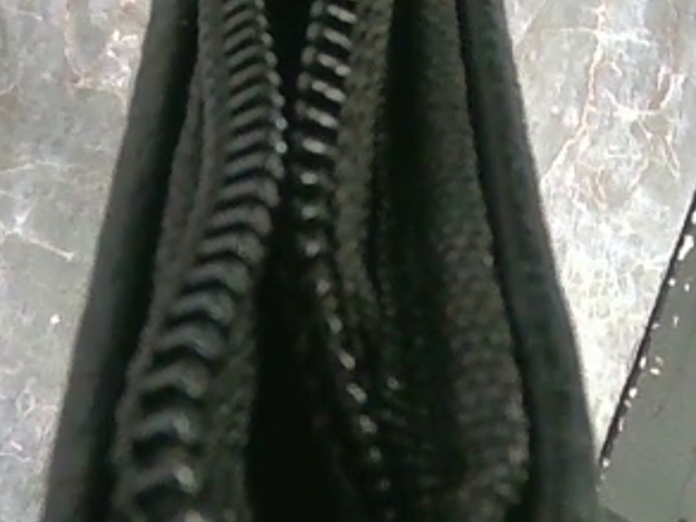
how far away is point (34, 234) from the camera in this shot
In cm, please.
The range from the camera to point (34, 234) is 32.9cm.
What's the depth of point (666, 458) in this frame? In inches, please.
The z-distance from the camera to point (666, 458) is 15.7in.
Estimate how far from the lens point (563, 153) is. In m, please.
The depth of point (563, 153) is 0.406m.
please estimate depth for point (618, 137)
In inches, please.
Relative to the camera, point (618, 137) sits at a depth of 16.4in.
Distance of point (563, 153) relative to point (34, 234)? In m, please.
The actual distance between point (34, 234) and point (563, 153) is close to 0.222m.
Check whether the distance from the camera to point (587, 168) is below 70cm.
Yes
